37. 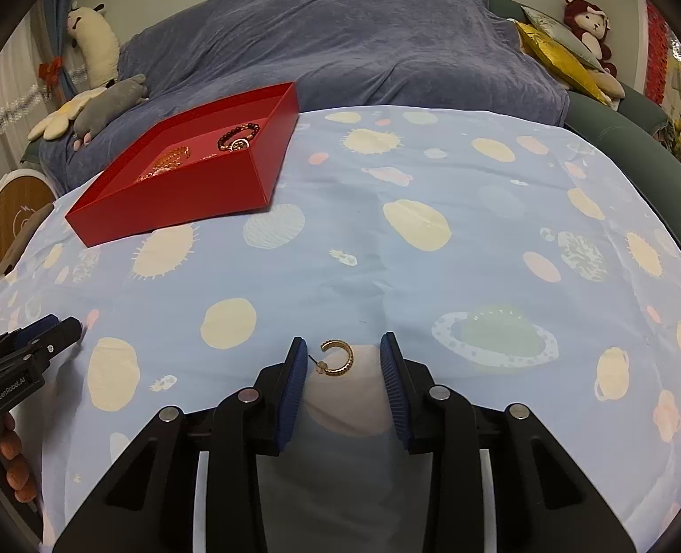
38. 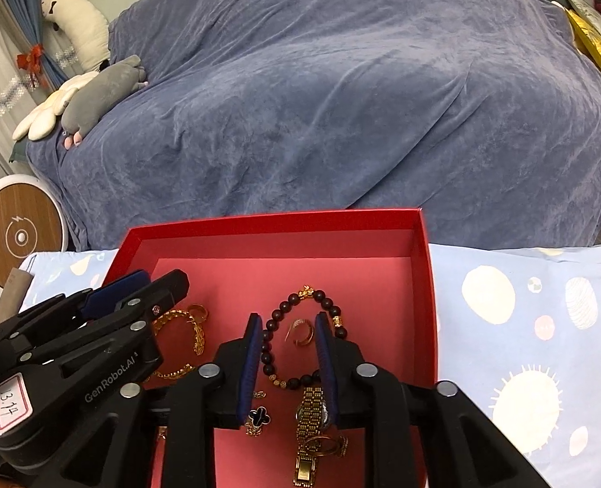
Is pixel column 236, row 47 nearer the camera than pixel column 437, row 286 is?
no
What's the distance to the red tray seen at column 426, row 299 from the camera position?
12.6 centimeters
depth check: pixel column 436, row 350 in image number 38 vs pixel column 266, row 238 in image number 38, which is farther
pixel column 266, row 238 in image number 38
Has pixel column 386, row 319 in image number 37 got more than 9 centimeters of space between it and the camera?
yes
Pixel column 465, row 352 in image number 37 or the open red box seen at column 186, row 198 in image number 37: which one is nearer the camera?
pixel column 465, row 352 in image number 37
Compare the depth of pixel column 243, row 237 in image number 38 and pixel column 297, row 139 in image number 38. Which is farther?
pixel column 297, row 139 in image number 38
